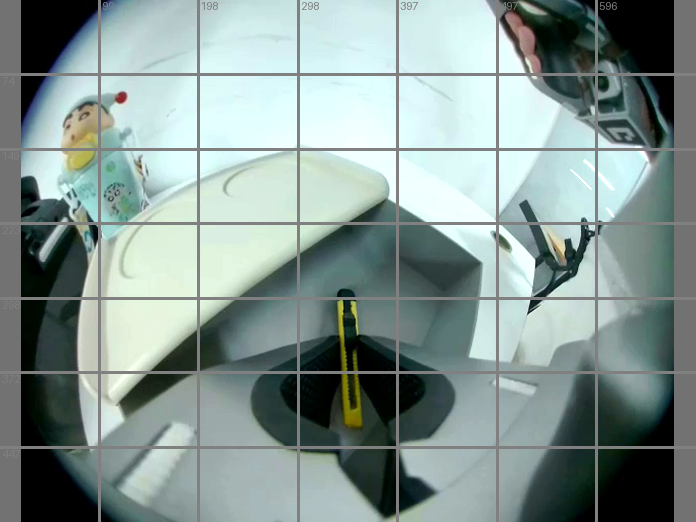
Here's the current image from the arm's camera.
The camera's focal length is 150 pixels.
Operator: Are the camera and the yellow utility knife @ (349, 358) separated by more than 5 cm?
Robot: Yes.
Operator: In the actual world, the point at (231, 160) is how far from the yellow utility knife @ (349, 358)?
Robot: About 49.6 cm.
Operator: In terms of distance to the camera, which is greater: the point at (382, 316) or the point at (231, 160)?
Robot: The point at (231, 160).
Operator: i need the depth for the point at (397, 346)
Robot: About 8.1 cm.
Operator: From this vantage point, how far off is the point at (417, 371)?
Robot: About 5.8 cm.
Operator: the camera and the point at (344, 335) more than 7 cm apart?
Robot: Yes.
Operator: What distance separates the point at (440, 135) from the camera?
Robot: About 56.6 cm.
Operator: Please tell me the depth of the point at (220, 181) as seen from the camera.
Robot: About 11.2 cm.
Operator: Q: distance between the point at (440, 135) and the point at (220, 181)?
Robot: About 91.2 cm.
